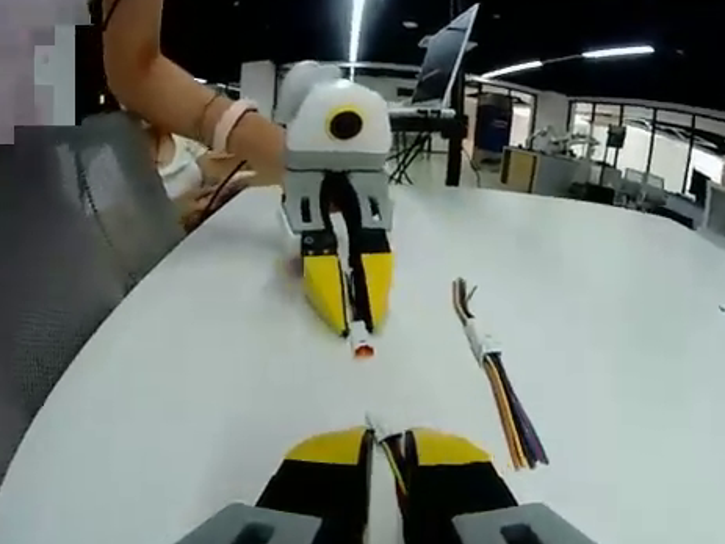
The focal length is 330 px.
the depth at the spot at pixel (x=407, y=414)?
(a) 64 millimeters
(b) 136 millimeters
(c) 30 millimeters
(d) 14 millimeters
b
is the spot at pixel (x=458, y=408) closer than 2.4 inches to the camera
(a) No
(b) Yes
a
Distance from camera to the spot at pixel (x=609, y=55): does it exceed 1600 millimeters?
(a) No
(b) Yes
b
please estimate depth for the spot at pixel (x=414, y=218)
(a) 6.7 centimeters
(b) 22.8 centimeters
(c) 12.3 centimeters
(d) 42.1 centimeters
d
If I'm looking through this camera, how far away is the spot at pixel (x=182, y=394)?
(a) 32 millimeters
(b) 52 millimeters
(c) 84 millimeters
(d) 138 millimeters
d
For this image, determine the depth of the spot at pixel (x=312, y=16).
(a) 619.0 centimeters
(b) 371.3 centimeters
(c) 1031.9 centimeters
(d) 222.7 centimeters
b
